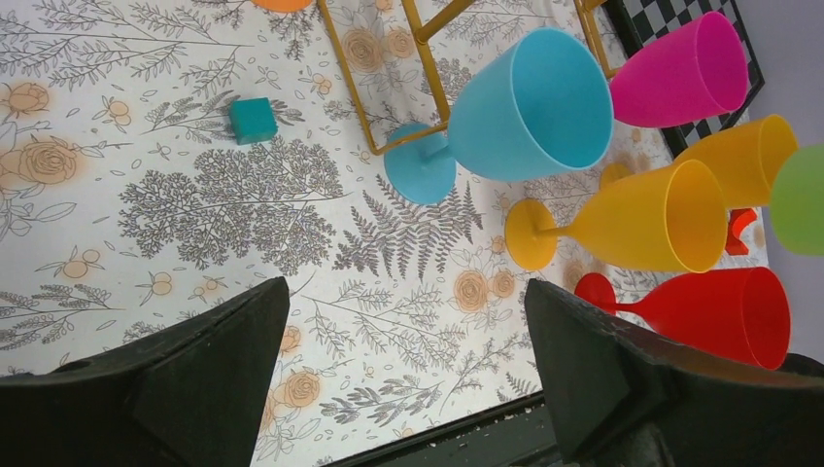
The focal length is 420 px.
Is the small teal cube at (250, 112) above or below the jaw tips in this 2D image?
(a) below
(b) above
(b)

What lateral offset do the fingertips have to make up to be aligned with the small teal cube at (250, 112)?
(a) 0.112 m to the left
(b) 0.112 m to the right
(a)

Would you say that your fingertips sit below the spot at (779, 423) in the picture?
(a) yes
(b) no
(b)

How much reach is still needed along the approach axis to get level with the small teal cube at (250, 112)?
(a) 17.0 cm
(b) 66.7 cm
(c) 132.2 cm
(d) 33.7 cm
(a)

